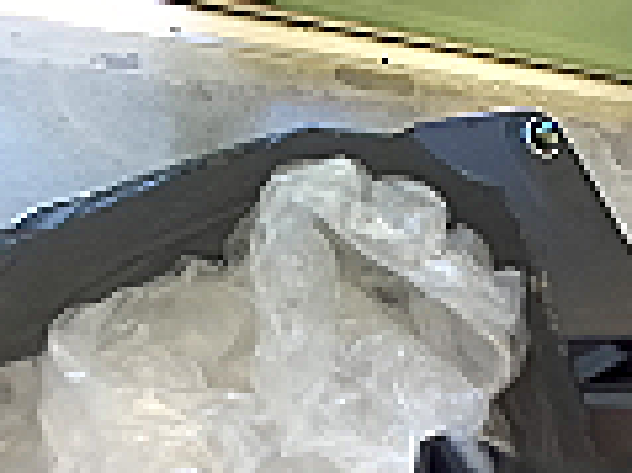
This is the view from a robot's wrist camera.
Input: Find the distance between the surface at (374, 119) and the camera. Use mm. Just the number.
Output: 873
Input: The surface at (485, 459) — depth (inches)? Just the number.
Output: 3.7
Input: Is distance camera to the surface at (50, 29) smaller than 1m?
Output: Yes.
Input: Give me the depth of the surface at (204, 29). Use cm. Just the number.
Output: 83.2
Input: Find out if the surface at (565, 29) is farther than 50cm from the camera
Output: Yes.
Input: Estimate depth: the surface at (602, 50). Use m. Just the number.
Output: 1.086
